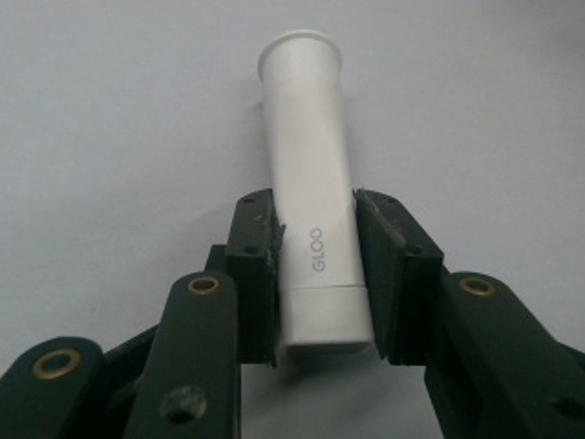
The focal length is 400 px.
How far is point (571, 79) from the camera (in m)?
0.145
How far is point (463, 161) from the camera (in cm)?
12.6
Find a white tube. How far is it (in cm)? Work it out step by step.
Location: (311, 192)
Edge pixels: (273, 193), (349, 186)
Apparent span = sqrt((349 - 273)^2 + (193 - 186)^2) = 76 px
Actual span: about 1.8 cm
Depth = focal length * actual span / apparent span = 400 * 1.8 / 76 = 9.5 cm
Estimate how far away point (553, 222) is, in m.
0.116
